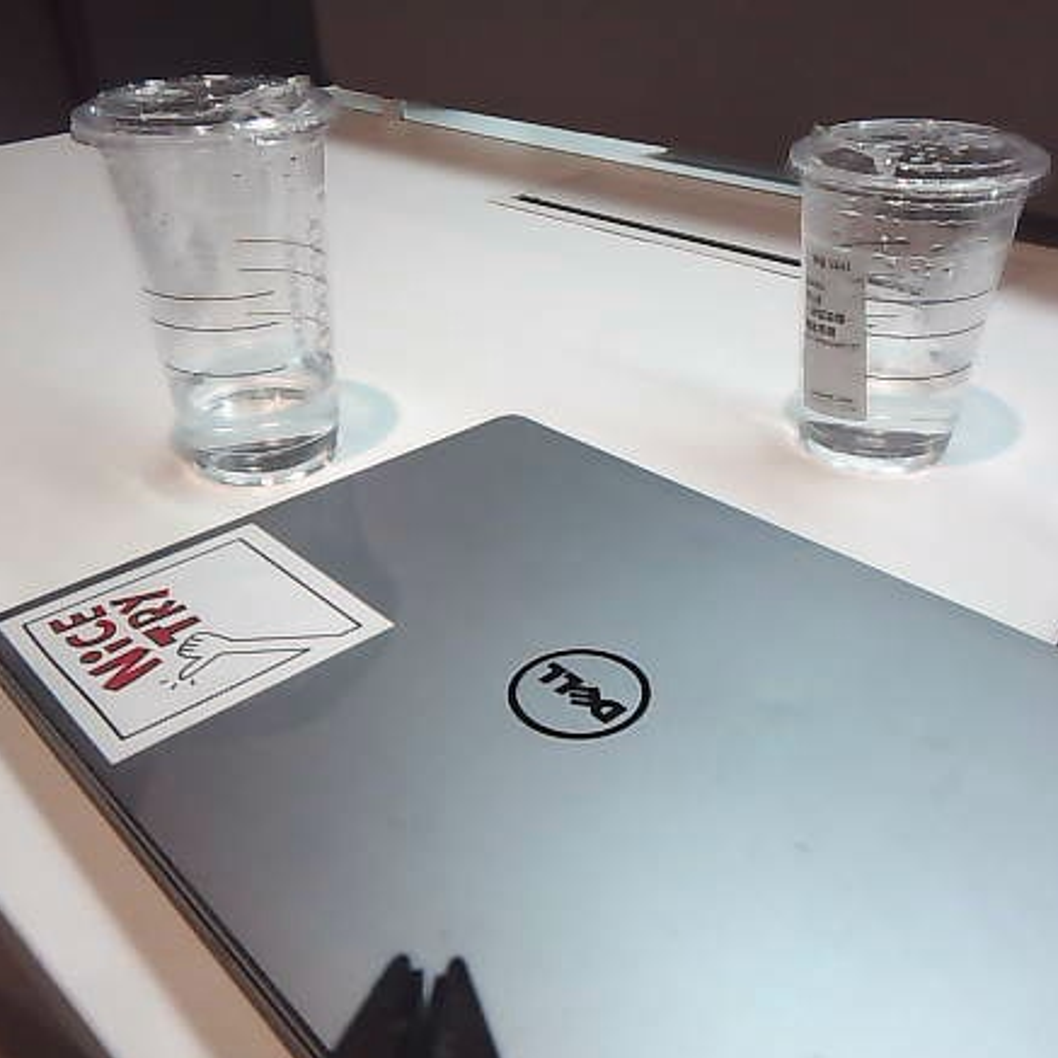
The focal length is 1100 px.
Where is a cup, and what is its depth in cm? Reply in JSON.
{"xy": [913, 204], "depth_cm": 39.0}
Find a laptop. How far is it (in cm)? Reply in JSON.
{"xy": [805, 865], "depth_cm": 25.1}
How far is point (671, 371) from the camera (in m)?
0.550
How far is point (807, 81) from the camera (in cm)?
76.6
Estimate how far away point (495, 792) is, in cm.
27.4
